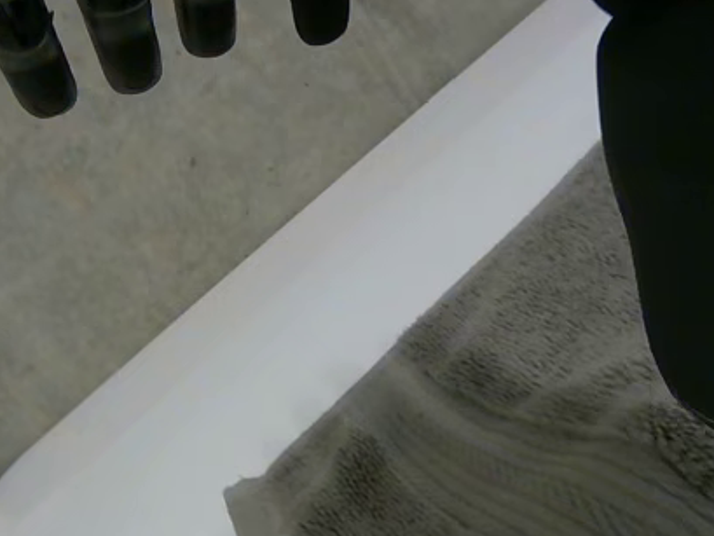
What is the depth value of the spot at (180, 208)?
1: 458 millimeters 2: 645 millimeters
Answer: 2
Does the spot at (151, 407) appear closer to the camera than the spot at (13, 426) in this picture?
1: Yes 2: No
Answer: 1
Please tell me whether the spot at (571, 7) or the spot at (388, 219) is farther from the camera.
1: the spot at (388, 219) 2: the spot at (571, 7)
Answer: 2
closest to cam between the spot at (306, 199) and the spot at (171, 461)?
1: the spot at (306, 199) 2: the spot at (171, 461)
Answer: 2
